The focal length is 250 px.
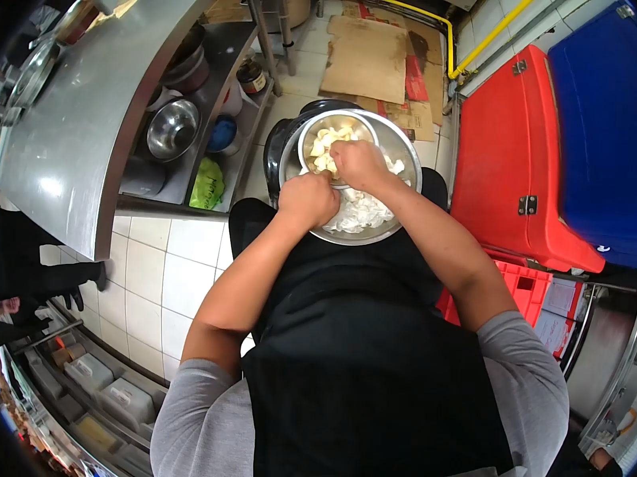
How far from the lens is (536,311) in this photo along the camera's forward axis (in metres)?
0.58

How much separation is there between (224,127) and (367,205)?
2.093 feet

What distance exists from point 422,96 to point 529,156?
2.641ft

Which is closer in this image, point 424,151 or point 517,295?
point 517,295

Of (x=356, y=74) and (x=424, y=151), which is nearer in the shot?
(x=356, y=74)

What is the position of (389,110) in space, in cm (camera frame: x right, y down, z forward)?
(35.0, -65.1, 108.0)

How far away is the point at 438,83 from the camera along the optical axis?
1.03 metres

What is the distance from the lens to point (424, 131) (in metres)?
1.05

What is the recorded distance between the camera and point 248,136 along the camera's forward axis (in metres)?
0.88

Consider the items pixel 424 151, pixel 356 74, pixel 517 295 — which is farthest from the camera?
pixel 424 151

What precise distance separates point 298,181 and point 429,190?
39.0cm

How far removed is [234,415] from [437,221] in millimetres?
403

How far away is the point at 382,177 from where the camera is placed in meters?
0.44

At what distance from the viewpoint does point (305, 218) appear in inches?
16.22

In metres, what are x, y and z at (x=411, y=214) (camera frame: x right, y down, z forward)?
(0.165, -0.044, 0.412)

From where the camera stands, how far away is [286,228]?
1.310ft

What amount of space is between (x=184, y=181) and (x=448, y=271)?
2.055ft

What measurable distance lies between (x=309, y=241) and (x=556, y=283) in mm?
1622

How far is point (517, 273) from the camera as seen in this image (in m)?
0.57

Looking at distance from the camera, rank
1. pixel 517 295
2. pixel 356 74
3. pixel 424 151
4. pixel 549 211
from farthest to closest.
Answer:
1. pixel 424 151
2. pixel 356 74
3. pixel 517 295
4. pixel 549 211

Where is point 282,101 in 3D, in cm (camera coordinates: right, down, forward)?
(-18.3, -66.8, 105.2)

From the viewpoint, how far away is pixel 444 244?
0.37m
